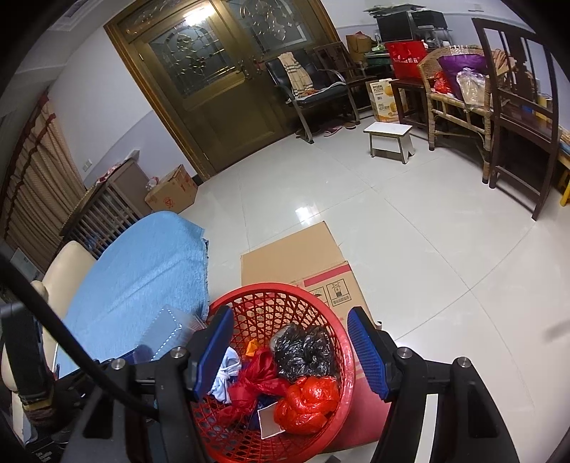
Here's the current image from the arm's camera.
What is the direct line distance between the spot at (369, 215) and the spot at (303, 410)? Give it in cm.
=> 103.3
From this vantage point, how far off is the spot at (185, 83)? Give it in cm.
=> 164.6
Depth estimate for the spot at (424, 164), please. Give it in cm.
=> 112.5
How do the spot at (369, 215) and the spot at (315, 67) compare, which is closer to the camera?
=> spot at (369, 215)
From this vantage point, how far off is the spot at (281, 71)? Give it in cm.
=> 170.8
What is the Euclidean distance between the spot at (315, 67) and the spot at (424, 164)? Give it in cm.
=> 161.8
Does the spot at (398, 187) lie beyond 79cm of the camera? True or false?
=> true
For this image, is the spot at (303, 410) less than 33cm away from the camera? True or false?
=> true
